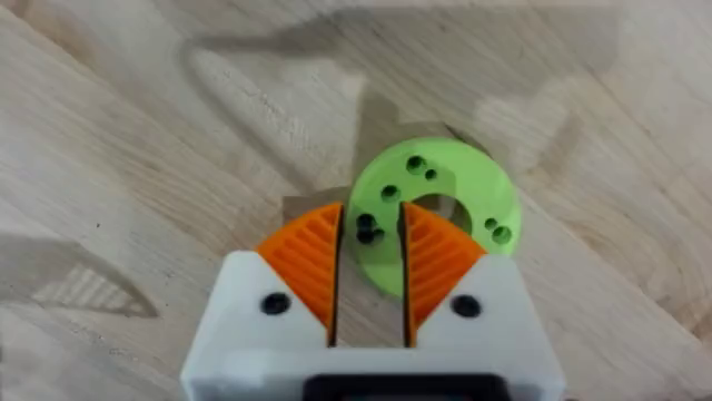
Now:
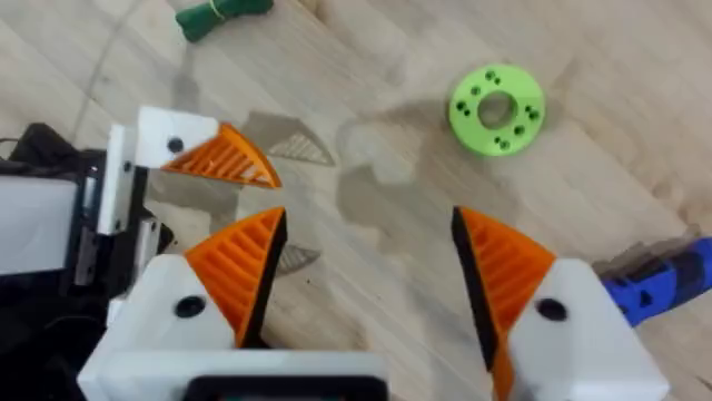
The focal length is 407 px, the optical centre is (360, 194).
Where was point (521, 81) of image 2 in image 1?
[477, 176]
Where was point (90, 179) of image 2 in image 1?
out of view
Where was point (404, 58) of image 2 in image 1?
[255, 126]
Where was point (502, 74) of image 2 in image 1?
[440, 162]
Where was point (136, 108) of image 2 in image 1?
out of view
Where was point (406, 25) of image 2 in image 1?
[251, 62]
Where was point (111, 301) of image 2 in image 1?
out of view
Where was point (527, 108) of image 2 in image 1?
[490, 222]
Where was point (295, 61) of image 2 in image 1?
[41, 138]
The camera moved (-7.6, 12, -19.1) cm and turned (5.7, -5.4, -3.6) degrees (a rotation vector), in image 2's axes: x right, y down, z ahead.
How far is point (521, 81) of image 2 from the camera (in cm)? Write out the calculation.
In image 1: (477, 176)
Lens distortion: small
Without the rotation = (477, 176) rotated by (-5.7, 5.4, 3.6) degrees = (520, 225)
Parallax in y = 225 - 81 = 144 px
Pixels from centre = 225 - 194 = 31 px
Depth = (focal length * move down - pixels from centre * move ahead) / parallax = (407 * 12 - 31 * (-19.1)) / 144 = (4884 - (-592.1)) / 144 = 5476.1 / 144 = 38.0 cm
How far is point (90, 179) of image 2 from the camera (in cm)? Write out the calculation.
In image 1: out of view, so can't triangulate
Estimated depth ~ 25.4 cm
